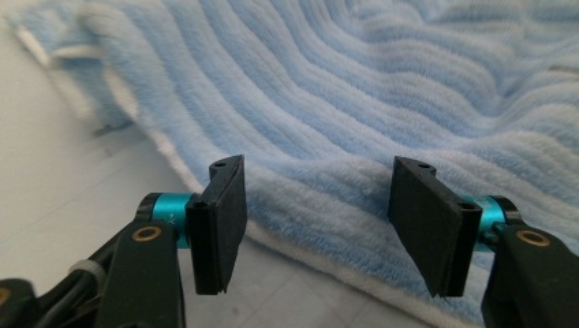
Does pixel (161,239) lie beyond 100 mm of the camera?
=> No.
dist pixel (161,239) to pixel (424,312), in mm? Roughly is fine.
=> 87 mm.
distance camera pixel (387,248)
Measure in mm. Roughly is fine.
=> 90 mm.
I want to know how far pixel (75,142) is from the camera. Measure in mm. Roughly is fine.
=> 134 mm.
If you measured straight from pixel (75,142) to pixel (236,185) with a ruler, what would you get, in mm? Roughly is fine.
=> 99 mm.
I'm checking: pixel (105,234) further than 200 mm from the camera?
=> No.
